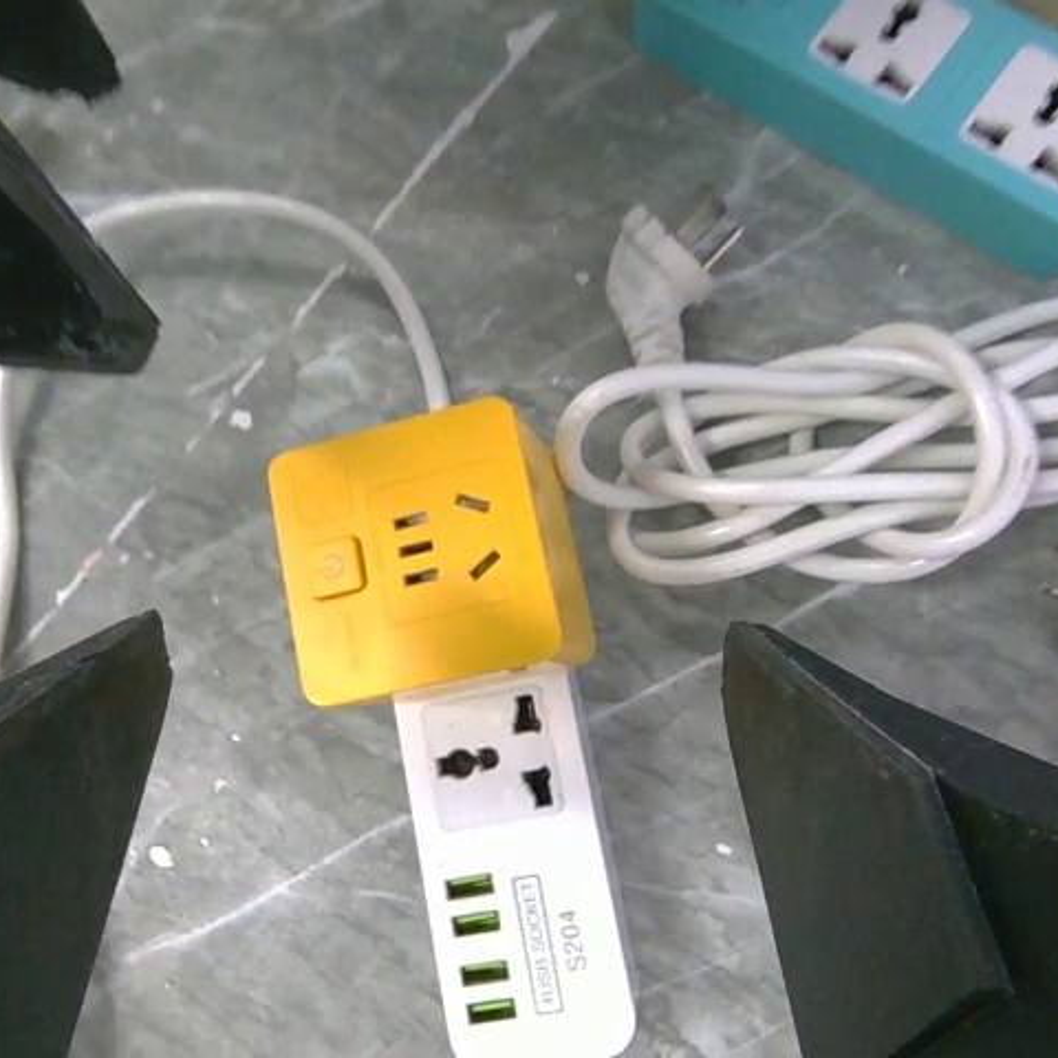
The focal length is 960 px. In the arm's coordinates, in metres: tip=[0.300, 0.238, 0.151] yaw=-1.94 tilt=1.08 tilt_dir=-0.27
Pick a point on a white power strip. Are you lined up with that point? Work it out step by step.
White power strip: at (494, 737)
Where the gripper would land, going straight down: (501, 664)
Gap right in the image ≈ -0.012 m
Gap up in the image ≈ -0.015 m
Image right, in the arm's axes = (cos(yaw), sin(yaw)) = (cos(-1.94), sin(-1.94)) = (-0.361, -0.933)
Image up, in the arm's axes = (-sin(yaw), cos(yaw)) = (0.933, -0.361)
Move = gap right * image right + gap up * image up = -0.012 * (-0.361, -0.933) + (-0.015) * (0.933, -0.361) = (-0.010, 0.017) m
New position = tip + move = (0.300, 0.238) + (-0.010, 0.017) = (0.290, 0.255) m
Length of the move = sqrt((-0.010)^2 + 0.017^2) = 0.01972 m
Lined up (within 0.02 m)? 0.01972 < 0.02, so yes
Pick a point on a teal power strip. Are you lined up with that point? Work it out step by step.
Teal power strip: at (992, 122)
Where the gripper would land, going straight down: (501, 664)
Gap right in the image ≈ 0.129 m
Gap up in the image ≈ 0.151 m
Image right, in the arm's axes = (cos(yaw), sin(yaw)) = (cos(-1.94), sin(-1.94)) = (-0.361, -0.933)
Image up, in the arm's axes = (-sin(yaw), cos(yaw)) = (0.933, -0.361)
Move = gap right * image right + gap up * image up = 0.129 * (-0.361, -0.933) + 0.151 * (0.933, -0.361) = (0.094, -0.175) m
New position = tip + move = (0.300, 0.238) + (0.094, -0.175) = (0.394, 0.063) m
Length of the move = sqrt(0.094^2 + (-0.175)^2) = 0.199 m
Lined up (within 0.02 m)? 0.199 >= 0.02, so no
